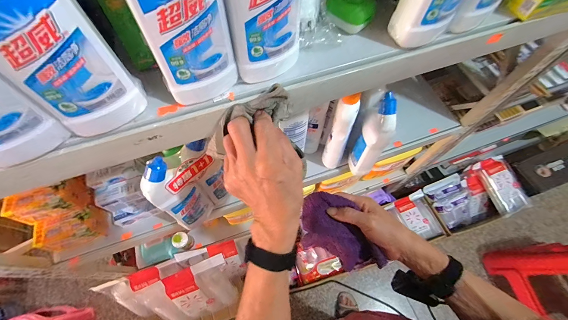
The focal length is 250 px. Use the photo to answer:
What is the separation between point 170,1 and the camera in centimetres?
20.0

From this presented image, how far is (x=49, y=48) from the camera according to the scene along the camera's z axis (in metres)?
0.197

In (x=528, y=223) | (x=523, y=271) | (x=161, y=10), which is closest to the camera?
(x=161, y=10)

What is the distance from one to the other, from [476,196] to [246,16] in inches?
59.35

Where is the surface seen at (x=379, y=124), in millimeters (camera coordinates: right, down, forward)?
(180, -67, 476)

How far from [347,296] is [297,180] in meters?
1.227

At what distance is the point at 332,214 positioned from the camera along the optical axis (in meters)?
0.415

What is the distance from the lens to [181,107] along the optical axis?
301 mm

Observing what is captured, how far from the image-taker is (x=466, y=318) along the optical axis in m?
0.372

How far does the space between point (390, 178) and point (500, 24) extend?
2.408 feet

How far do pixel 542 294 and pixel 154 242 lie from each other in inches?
82.48

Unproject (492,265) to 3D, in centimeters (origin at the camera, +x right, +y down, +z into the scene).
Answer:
(114.7, 58.1, 139.0)

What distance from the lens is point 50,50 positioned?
198 millimetres

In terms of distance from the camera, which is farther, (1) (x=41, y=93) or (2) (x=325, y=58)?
(2) (x=325, y=58)

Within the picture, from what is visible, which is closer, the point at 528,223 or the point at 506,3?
the point at 506,3

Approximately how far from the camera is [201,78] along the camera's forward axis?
0.908 feet

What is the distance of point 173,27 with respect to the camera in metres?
0.217

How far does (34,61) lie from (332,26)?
12.44 inches

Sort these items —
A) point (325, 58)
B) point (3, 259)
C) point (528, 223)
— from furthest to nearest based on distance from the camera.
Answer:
point (528, 223) > point (3, 259) > point (325, 58)

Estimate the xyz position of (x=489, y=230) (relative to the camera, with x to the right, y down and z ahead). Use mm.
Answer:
(1216, 415, 1498)

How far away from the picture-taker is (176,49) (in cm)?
23.5

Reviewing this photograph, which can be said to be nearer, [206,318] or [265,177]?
[265,177]

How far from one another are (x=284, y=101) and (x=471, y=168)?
137.4 cm
